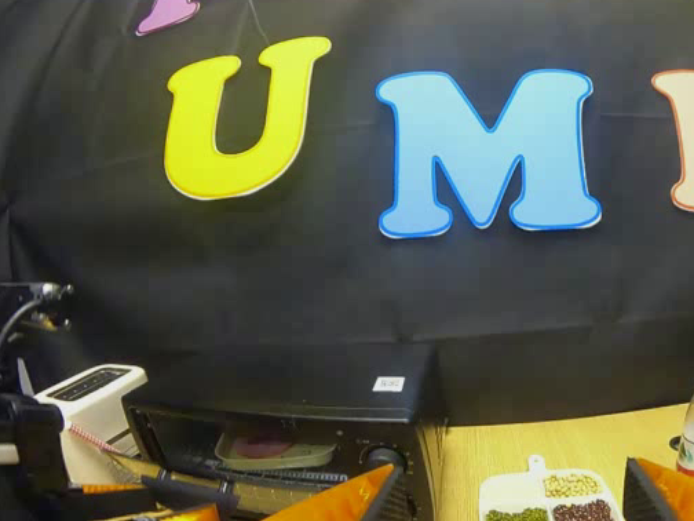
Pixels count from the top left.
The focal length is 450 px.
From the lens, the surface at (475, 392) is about 24 in away.
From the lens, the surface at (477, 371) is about 24 in away.
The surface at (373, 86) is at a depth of 25 in.
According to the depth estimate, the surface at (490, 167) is 23 in from the camera.
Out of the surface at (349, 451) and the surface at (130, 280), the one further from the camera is the surface at (130, 280).
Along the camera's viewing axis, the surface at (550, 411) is 23 in out.
